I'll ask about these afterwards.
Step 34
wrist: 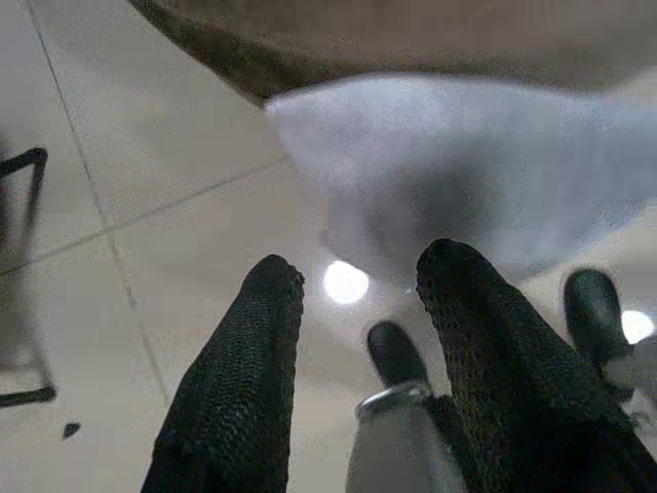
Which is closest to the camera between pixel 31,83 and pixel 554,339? Pixel 554,339.
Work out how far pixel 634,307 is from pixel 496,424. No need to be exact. 74 cm.
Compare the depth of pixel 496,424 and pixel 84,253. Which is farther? Pixel 84,253.
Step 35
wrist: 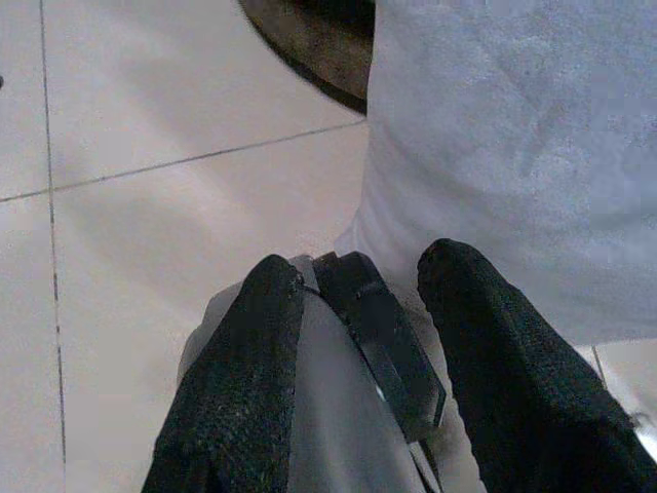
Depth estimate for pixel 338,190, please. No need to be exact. 51 cm.
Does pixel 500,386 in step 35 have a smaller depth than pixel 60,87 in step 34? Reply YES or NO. YES.
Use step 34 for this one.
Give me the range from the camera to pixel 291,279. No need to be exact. 9 cm.
